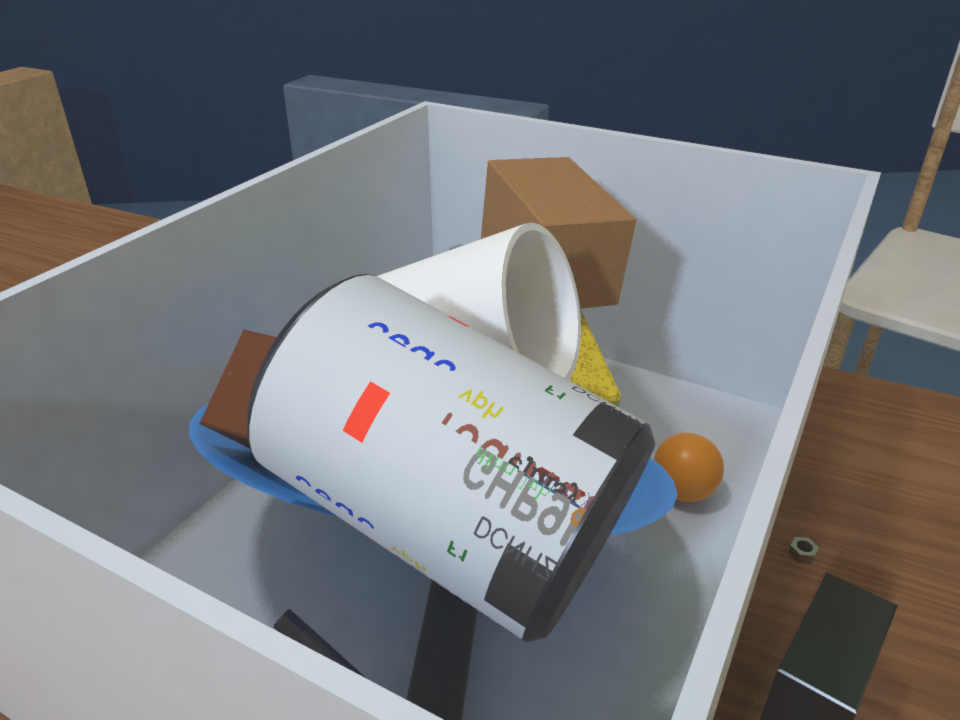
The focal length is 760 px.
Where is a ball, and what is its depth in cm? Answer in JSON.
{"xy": [691, 465], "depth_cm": 42.3}
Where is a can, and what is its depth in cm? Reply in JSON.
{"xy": [446, 448], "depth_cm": 20.7}
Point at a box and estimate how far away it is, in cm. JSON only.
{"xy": [567, 216], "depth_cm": 37.5}
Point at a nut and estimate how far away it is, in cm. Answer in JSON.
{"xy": [805, 546], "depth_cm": 41.8}
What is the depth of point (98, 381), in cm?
35.7
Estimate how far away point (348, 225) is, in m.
0.49
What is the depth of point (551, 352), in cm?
33.7
